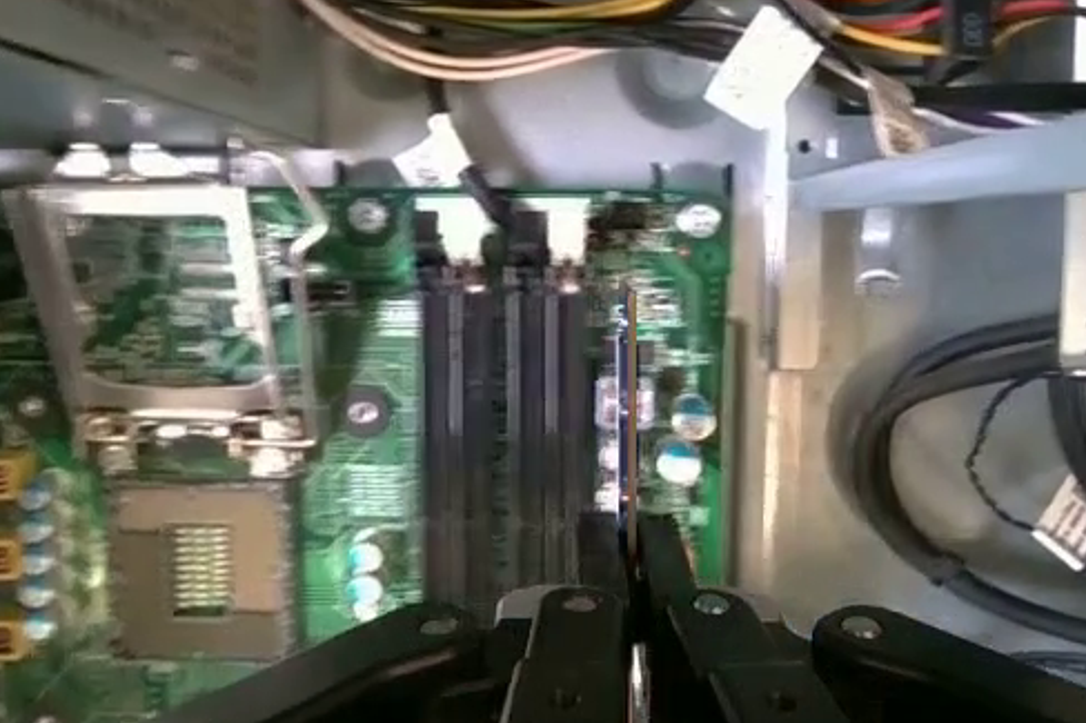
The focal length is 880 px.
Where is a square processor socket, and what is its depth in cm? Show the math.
Location: (201, 559)
Edge pixels: (112, 571), (292, 571)
Size in the image = 292 - 112 = 180 px
Actual size ≈ 4.1 cm
Distance from the camera = focal length * actual size / size in the image = 880 * 4.1 / 180 = 20.0 cm
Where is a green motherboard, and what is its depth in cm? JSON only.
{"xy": [58, 586], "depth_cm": 19.9}
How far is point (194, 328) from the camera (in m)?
0.195
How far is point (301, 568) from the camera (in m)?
0.199
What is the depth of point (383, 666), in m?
0.100
